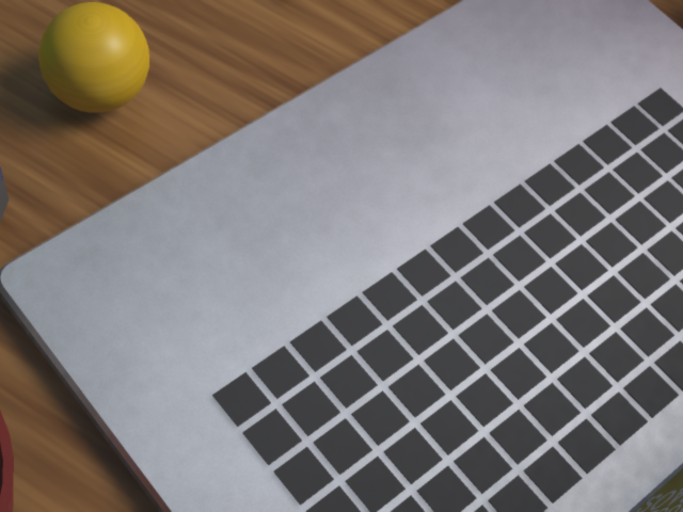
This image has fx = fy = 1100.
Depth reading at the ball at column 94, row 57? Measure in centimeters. Around 45.5 cm.
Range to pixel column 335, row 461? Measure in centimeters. About 41.0 cm from the camera.
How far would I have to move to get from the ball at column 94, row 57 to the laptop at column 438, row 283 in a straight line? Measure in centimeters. ~17.2 cm
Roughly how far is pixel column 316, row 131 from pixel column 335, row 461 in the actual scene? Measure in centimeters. Approximately 15.4 cm.
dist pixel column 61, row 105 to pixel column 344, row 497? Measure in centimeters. Estimated: 22.2 cm.
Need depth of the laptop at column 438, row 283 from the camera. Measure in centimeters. Estimated at 45.4 cm.
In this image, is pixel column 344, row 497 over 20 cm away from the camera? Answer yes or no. yes
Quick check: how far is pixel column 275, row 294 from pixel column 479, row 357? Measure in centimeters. About 8.6 cm.
